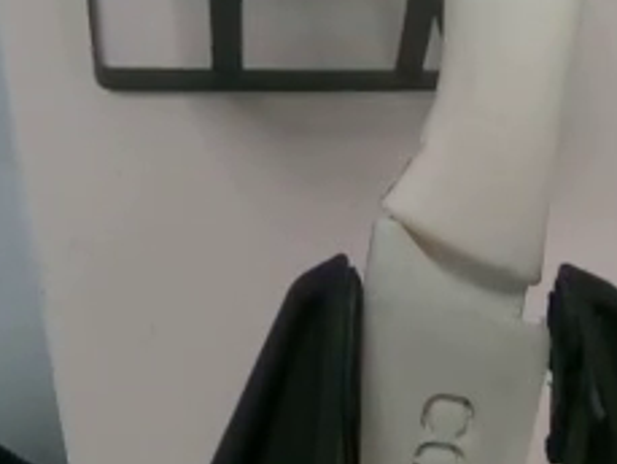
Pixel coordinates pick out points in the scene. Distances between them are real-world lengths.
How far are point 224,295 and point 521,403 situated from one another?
7.15 inches

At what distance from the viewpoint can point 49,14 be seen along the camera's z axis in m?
0.349

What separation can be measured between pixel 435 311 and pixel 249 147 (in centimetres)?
21.7

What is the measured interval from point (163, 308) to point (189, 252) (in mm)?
22

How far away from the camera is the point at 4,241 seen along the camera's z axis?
1192mm

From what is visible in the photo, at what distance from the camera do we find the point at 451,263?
0.109 metres

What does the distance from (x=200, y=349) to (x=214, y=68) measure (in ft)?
0.361

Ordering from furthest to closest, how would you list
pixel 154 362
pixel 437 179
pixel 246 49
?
pixel 246 49
pixel 154 362
pixel 437 179

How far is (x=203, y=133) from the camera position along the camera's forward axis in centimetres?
32.2

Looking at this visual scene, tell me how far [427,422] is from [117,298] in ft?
0.612

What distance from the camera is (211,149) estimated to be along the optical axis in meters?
0.319

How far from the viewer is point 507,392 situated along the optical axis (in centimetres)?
11.3

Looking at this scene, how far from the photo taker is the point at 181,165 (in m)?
0.314

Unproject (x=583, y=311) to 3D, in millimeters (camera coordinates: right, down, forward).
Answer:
(35, 10, 109)

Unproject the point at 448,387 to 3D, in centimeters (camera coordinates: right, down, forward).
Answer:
(1.8, 2.0, 11.2)

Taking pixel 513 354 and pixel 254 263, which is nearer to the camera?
pixel 513 354

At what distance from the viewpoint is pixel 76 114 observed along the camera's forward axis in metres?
0.324

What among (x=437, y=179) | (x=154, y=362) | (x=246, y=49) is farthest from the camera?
(x=246, y=49)

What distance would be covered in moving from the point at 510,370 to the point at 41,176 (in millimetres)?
232

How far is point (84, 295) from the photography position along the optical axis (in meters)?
0.285

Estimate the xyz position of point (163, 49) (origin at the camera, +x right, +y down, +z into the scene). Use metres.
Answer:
(-0.053, -0.066, 0.341)

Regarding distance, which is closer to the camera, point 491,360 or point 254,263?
point 491,360

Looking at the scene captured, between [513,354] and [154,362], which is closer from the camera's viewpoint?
[513,354]
